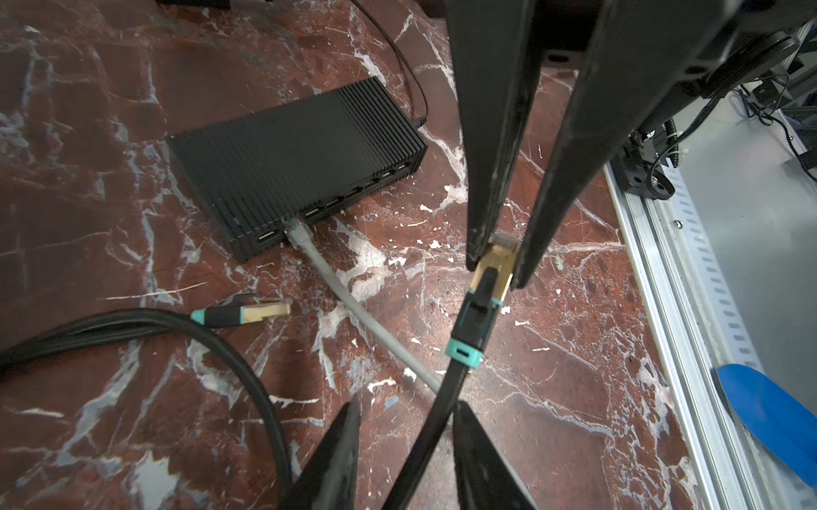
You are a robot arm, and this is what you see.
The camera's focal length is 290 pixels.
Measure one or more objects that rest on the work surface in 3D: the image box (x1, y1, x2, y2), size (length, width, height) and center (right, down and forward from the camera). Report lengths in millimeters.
- black network switch: [167, 77, 427, 263]; [134, 69, 28]; [-59, -56, 185] mm

